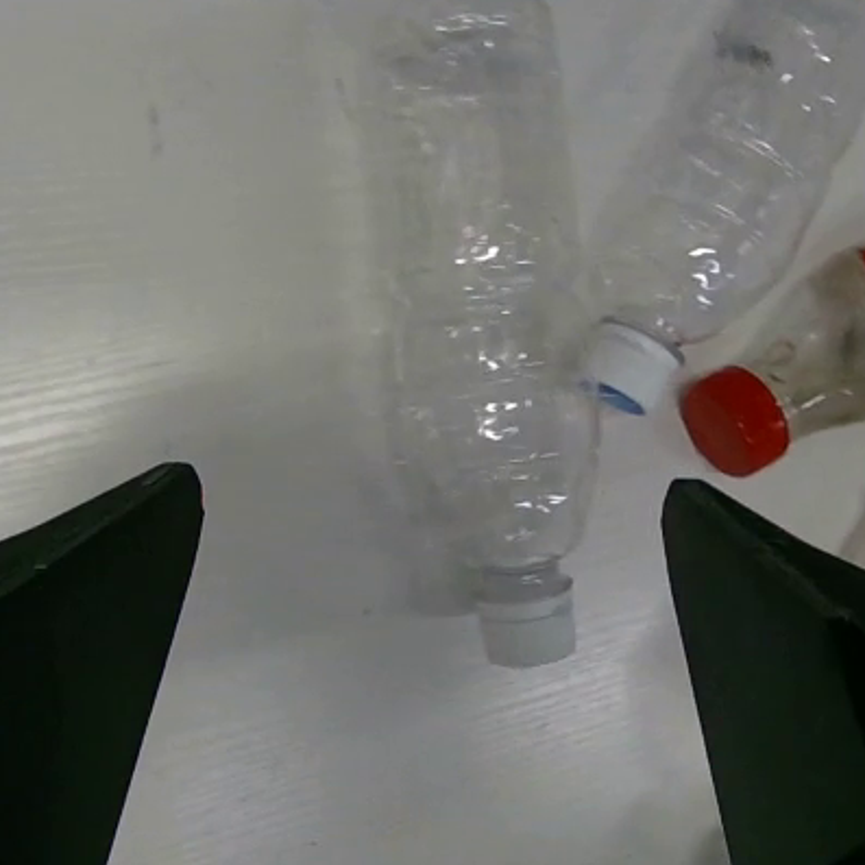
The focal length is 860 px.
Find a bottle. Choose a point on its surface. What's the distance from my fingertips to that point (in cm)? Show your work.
Where the fingertips would meet: pixel (427, 489), depth ≈ 14.9 cm
Bottle: pixel (707, 232), depth ≈ 30.3 cm
Forward = object depth − fingertip depth = 30.3 − 14.9 = 15.4 cm
Right of the fingertips ≈ 9.3 cm
Down from the fingertips ≈ -7.4 cm
Straight-line distance = √(forward² + right² + down²) = √(15.4² + 9.3² + (-7.4)²) = 19.5 cm
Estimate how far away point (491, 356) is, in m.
0.309
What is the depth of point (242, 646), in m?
0.278
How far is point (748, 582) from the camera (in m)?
0.105
